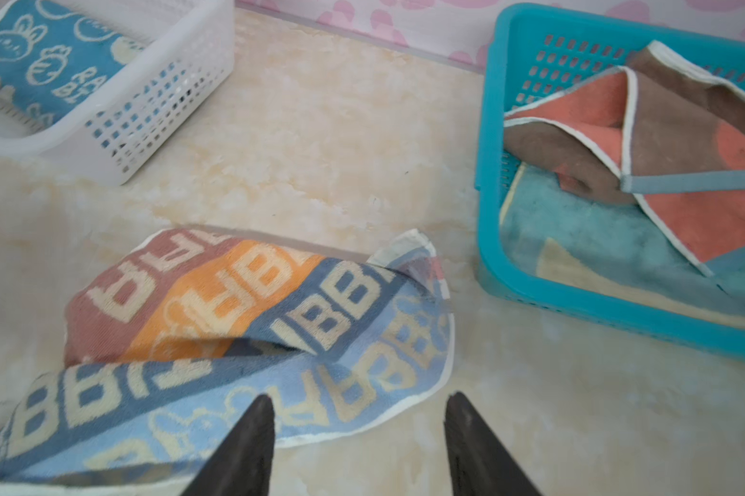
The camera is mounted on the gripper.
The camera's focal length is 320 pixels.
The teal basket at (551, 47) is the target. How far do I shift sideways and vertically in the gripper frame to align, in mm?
Right by 188 millimetres, up by 94 millimetres.
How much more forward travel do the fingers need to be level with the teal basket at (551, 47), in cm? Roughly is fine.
Approx. 28 centimetres.
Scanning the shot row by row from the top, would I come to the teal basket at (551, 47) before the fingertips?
Yes.
